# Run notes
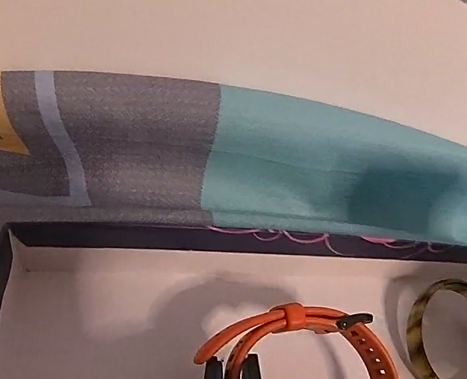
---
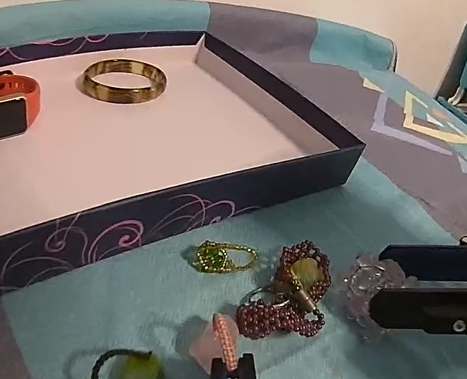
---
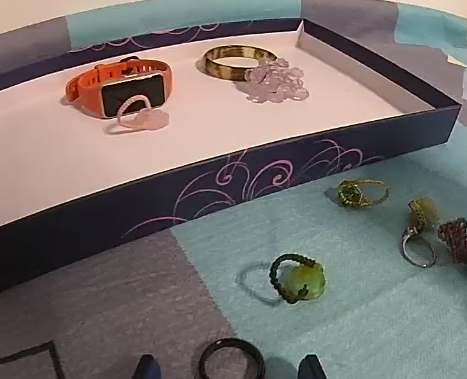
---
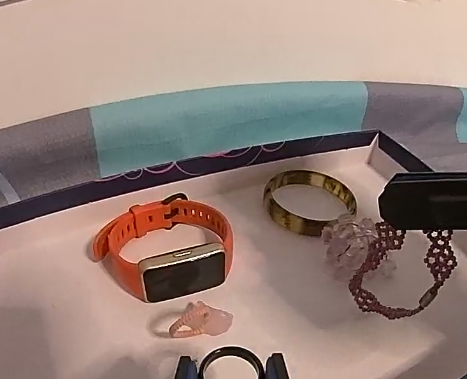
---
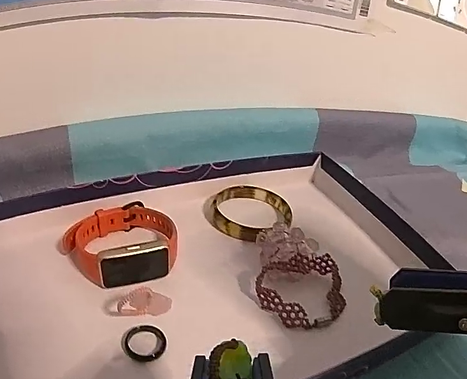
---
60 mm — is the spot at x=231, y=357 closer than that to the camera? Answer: no
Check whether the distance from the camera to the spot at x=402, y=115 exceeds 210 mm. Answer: yes
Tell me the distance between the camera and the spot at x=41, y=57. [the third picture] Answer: approximately 317 mm
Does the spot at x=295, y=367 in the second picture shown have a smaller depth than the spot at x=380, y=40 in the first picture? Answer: yes
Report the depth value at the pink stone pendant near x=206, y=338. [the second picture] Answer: approximately 134 mm
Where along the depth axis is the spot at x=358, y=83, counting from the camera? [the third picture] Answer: approximately 313 mm
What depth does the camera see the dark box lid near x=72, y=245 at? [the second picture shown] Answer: approximately 136 mm
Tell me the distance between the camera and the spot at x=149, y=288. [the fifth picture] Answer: approximately 221 mm
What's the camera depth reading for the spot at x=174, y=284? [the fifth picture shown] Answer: approximately 228 mm
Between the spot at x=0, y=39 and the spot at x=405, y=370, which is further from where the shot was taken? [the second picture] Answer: the spot at x=0, y=39
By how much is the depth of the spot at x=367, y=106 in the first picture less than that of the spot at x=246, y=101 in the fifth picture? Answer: 166 mm
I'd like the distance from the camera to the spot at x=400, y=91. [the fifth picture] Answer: approximately 471 mm
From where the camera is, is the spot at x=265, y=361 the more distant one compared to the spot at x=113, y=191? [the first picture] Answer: no
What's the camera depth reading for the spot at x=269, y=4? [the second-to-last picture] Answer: approximately 299 mm
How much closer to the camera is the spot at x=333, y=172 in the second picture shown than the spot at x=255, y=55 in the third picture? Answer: 106 mm
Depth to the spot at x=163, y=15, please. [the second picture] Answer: approximately 362 mm
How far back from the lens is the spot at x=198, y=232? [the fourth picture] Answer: approximately 227 mm
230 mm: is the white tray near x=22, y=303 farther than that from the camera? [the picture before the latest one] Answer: no
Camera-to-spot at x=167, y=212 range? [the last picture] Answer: approximately 287 mm
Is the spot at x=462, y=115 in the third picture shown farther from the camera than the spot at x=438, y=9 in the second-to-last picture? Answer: no
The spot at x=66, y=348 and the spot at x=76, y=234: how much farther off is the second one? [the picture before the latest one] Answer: approximately 61 mm
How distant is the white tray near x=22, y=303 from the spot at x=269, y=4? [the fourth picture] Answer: approximately 280 mm
